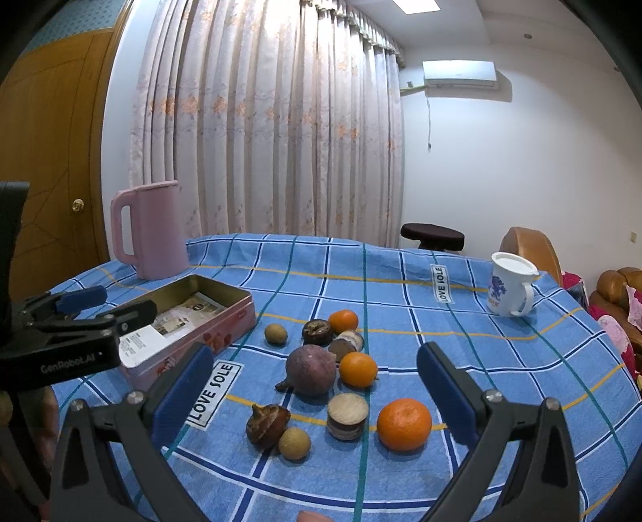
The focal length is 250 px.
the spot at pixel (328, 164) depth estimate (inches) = 63
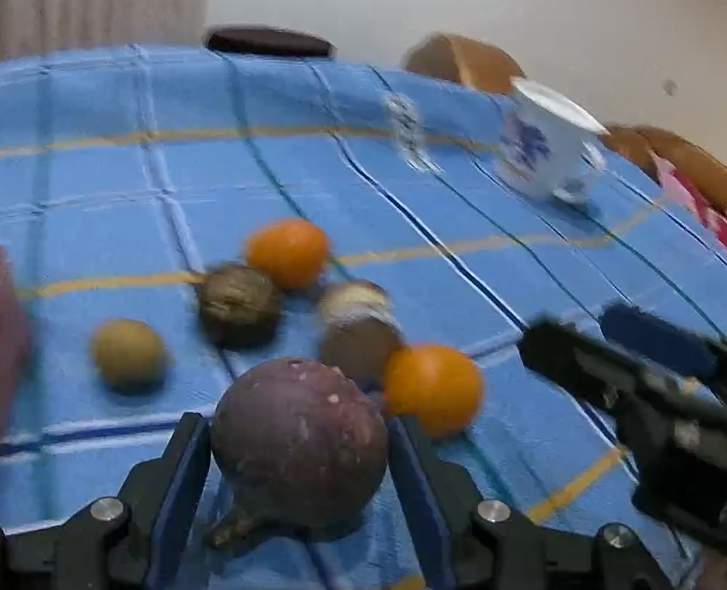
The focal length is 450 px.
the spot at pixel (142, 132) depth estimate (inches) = 11
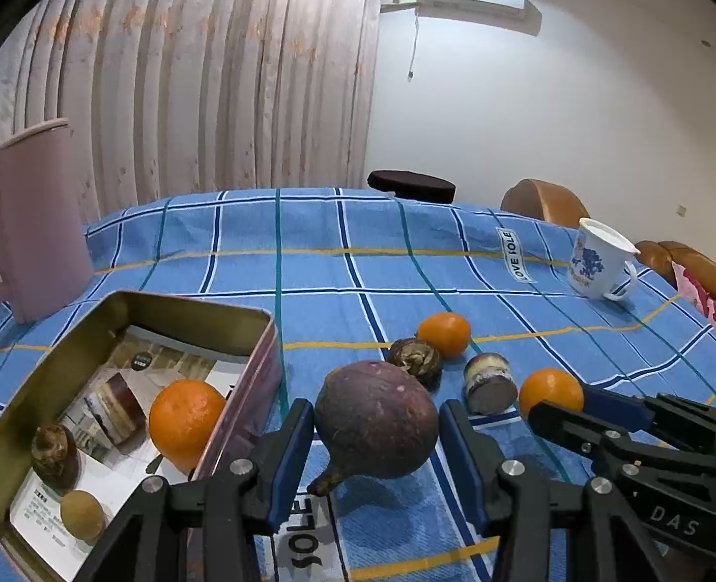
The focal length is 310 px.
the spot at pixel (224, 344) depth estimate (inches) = 8
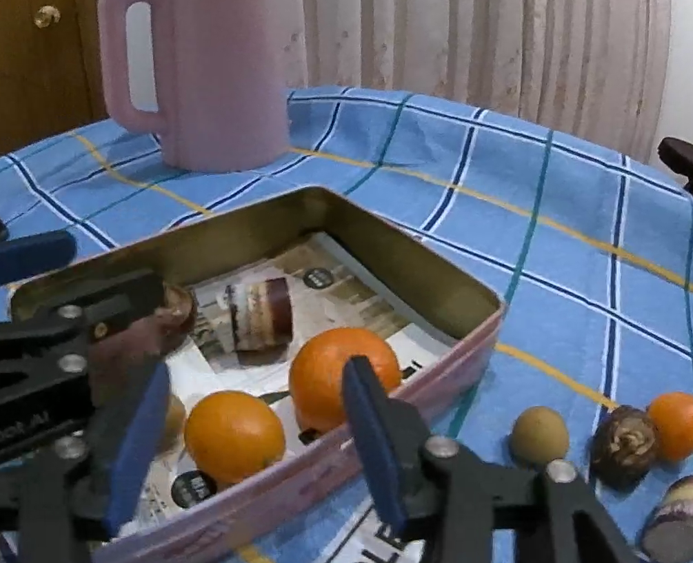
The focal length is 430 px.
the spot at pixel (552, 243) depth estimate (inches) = 12
